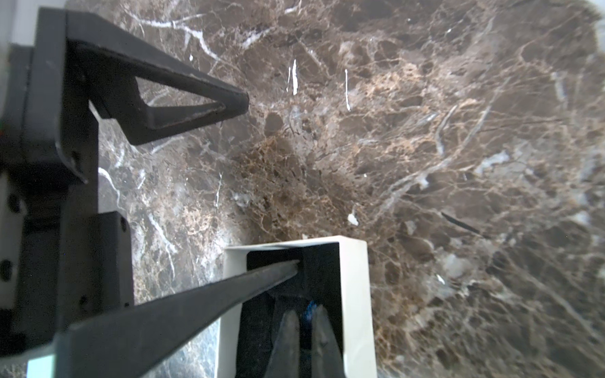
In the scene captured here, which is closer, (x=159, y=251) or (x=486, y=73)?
(x=486, y=73)

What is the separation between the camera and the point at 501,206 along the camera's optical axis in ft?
0.35

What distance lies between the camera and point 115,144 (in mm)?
244

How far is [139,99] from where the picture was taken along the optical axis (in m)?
0.13

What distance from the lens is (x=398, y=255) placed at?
0.390 feet

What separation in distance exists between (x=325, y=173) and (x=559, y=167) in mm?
109

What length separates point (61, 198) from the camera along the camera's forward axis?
0.09m

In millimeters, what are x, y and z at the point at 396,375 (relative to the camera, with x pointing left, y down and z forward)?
(-45, 84, 110)

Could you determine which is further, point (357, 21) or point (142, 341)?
point (357, 21)

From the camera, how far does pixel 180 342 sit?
0.07m

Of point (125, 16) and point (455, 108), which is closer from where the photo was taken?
point (455, 108)

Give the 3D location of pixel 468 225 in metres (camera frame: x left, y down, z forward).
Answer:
(-0.080, 0.017, 0.109)

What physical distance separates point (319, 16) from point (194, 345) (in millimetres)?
235

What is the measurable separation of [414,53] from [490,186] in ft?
0.27

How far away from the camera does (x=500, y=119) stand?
112mm

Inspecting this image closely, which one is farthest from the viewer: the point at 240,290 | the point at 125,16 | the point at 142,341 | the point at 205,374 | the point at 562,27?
the point at 125,16

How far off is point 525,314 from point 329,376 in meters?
0.09

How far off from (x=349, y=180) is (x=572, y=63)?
11.4 cm

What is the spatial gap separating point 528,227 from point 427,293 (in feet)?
0.17

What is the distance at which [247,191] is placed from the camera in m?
0.17

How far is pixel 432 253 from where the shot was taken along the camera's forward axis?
11.3 cm

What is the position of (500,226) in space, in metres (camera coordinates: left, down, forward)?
(-0.092, 0.016, 0.104)

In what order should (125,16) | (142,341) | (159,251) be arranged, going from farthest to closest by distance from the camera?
(125,16)
(159,251)
(142,341)
